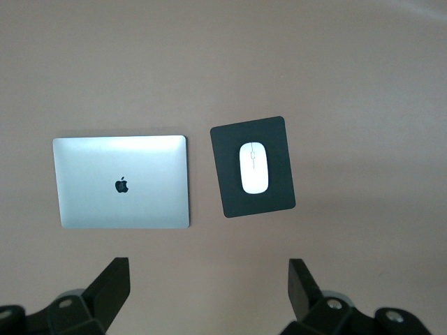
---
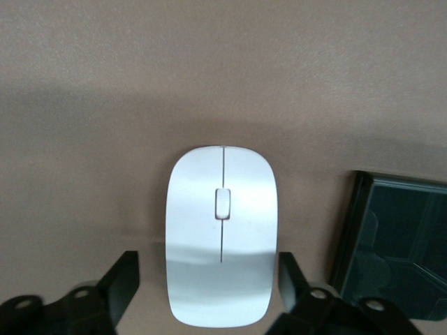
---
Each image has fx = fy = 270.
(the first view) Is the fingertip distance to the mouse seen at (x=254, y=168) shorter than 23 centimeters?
No
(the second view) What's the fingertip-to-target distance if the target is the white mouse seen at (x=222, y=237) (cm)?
~4.4 centimeters
